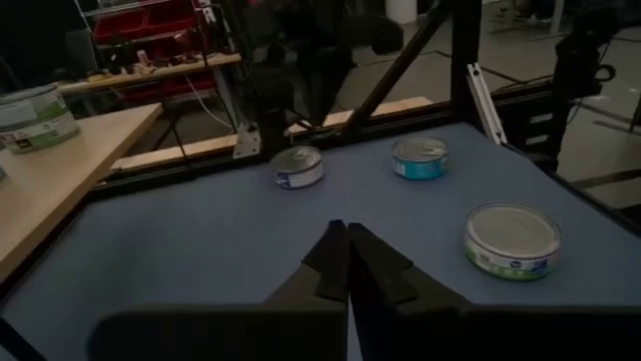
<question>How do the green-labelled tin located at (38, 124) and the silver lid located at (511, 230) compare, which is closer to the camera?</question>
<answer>silver lid</answer>
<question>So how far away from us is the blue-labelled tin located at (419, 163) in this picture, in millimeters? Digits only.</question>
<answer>465</answer>
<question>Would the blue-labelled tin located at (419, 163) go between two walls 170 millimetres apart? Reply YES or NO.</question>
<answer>YES</answer>
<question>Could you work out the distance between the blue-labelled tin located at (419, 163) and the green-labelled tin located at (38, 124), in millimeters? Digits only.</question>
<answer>507</answer>
